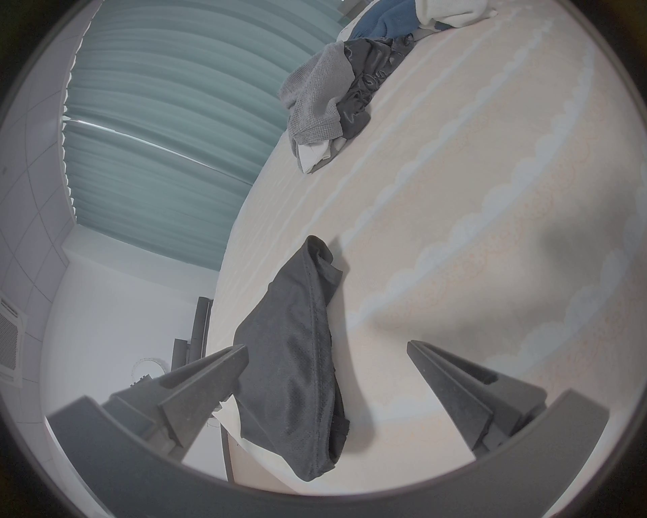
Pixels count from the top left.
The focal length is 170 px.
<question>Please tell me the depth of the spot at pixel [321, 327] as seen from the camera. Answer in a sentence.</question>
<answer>The range from the camera to the spot at pixel [321, 327] is 14 centimetres.</answer>
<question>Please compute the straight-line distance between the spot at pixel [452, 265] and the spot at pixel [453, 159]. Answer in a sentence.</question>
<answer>Measured point to point, the spot at pixel [452, 265] and the spot at pixel [453, 159] are 8 centimetres apart.</answer>
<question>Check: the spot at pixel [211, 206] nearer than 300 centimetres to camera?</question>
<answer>yes</answer>
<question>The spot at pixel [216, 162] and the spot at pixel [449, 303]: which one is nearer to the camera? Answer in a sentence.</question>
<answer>For the spot at pixel [216, 162] versus the spot at pixel [449, 303], closer to the camera is the spot at pixel [449, 303].</answer>
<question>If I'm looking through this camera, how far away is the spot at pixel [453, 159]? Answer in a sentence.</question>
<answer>From the viewpoint of this photo, the spot at pixel [453, 159] is 10 centimetres away.</answer>
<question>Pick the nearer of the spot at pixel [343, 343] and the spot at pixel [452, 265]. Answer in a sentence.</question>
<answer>Comparing the spot at pixel [343, 343] and the spot at pixel [452, 265], the smaller distance from the camera belongs to the spot at pixel [452, 265].</answer>
